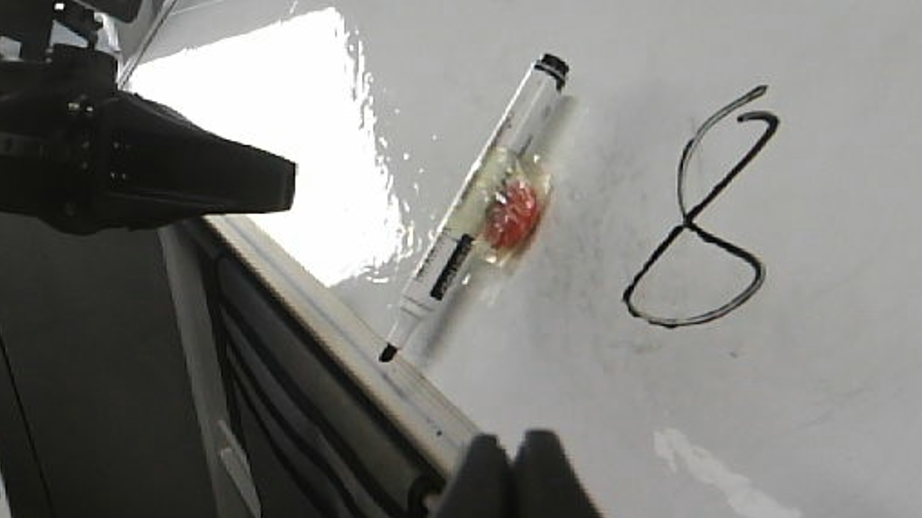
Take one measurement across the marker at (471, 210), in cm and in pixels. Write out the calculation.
Physical size ≈ 14.9 cm
Endpoints: (385, 361), (558, 60)
Apparent size = √((558 - 385)² + (361 - 60)²) = 347 px
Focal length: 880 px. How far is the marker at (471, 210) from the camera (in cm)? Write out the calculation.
Distance = focal length · physical size / apparent size = 880 · 14.9 / 347 = 37.8 cm
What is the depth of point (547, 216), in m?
0.356
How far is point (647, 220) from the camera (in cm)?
31.6
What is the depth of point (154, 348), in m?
1.031
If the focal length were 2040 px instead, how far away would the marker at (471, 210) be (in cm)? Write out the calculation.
Distance = focal length · physical size / apparent size = 2040 · 14.9 / 347 = 87.6 cm
